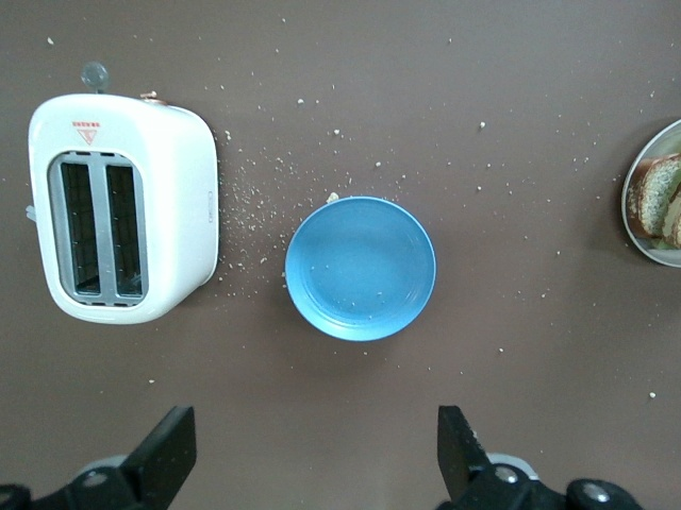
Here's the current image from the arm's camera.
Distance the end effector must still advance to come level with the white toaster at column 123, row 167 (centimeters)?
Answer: approx. 22.6 cm
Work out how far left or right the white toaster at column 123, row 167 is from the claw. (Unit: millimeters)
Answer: left: 194 mm
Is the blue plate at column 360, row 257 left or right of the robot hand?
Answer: right
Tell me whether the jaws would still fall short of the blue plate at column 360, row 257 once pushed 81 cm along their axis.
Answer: nope
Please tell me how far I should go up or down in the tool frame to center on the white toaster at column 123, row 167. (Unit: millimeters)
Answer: up: 128 mm
